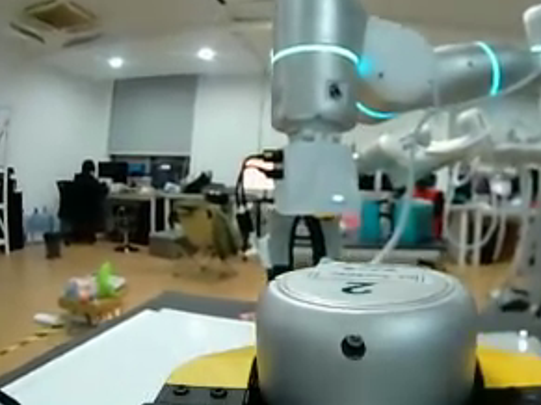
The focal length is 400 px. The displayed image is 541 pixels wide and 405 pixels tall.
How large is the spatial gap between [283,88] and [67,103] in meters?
5.649

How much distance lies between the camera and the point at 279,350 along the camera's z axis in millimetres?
78

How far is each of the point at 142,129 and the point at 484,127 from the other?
5.004 m

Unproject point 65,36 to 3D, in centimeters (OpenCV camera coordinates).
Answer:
(-262.5, -189.6, 404.7)

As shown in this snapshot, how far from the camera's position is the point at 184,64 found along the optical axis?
504.0cm

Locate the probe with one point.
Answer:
(367, 365)

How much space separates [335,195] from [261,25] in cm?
396.8

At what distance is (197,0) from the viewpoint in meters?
3.371

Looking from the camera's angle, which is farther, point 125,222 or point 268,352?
point 125,222

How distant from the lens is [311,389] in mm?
72

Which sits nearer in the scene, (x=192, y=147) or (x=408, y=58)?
(x=408, y=58)

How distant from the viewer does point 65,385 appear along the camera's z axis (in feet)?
1.147

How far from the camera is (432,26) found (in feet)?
11.311

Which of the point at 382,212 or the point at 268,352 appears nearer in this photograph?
the point at 268,352

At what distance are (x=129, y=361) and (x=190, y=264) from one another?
405.0 centimetres

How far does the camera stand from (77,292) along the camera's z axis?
90.18 inches

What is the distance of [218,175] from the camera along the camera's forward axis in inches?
207.14

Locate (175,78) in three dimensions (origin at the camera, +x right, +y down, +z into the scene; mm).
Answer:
(-1411, -1697, 5318)
